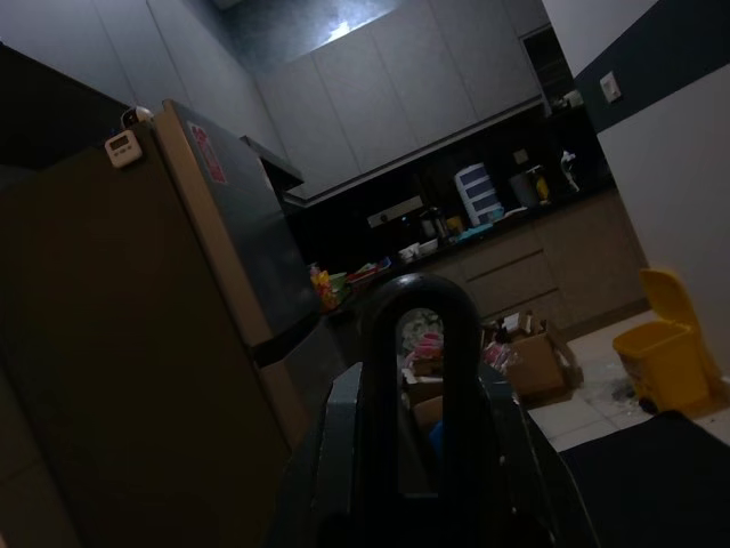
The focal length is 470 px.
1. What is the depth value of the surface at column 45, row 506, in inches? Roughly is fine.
about 34 inches
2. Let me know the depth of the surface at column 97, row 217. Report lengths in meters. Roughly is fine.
about 0.87 meters
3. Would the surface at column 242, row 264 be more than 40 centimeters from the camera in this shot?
yep
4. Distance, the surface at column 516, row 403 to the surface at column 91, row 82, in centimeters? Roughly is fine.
about 123 centimeters
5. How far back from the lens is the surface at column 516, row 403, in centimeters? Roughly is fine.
about 8 centimeters
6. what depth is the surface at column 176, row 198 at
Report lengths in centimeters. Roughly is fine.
about 86 centimeters
